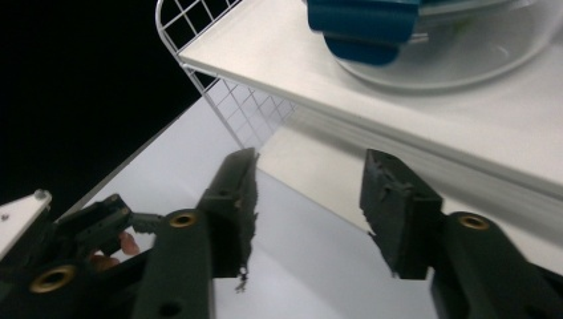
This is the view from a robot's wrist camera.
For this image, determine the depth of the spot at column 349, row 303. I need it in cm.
28.9 cm
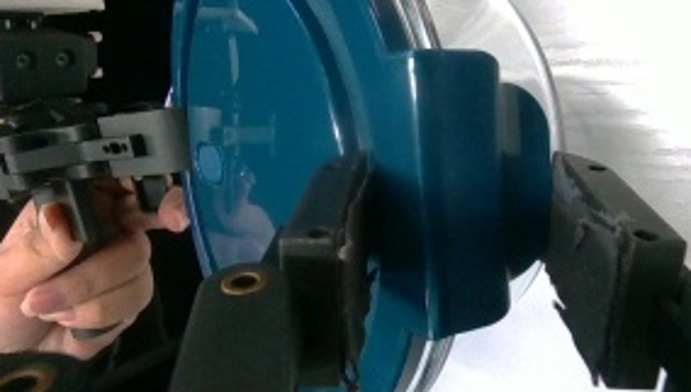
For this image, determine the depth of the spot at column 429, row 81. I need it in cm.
8.6 cm
